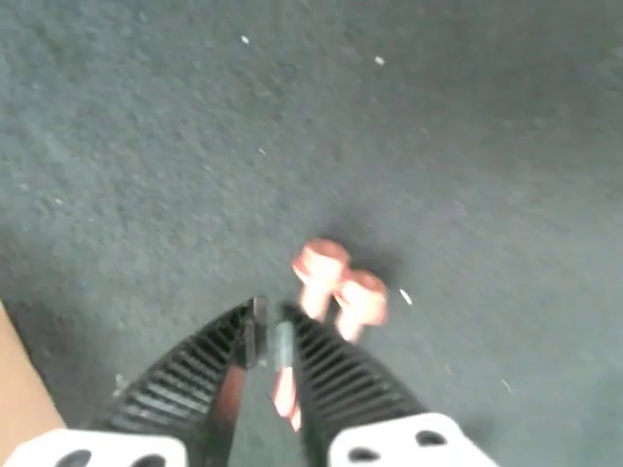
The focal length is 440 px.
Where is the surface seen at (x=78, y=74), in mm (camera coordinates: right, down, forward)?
(-67, -46, 133)

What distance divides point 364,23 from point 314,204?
58 millimetres

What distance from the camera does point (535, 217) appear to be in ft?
0.51

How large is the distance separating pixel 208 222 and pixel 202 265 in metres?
0.02

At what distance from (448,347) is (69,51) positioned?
0.17 m

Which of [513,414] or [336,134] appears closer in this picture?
[336,134]

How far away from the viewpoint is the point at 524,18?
0.13m

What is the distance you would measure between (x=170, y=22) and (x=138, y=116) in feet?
0.10

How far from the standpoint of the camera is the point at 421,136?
0.469 ft

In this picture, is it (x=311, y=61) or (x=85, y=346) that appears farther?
(x=85, y=346)

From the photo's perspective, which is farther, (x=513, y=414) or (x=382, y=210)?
(x=513, y=414)

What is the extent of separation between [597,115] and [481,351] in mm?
100

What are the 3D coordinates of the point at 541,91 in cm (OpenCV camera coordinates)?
(7.4, -4.2, 13.7)

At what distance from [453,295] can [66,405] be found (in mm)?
169

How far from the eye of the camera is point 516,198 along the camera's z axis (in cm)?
15.3

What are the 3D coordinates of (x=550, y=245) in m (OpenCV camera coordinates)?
(0.091, 0.007, 0.162)

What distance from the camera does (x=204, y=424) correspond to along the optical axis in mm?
79

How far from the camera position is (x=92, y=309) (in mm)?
171

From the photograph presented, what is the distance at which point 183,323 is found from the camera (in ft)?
0.57

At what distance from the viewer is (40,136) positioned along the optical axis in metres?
0.14

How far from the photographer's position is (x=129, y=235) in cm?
15.7
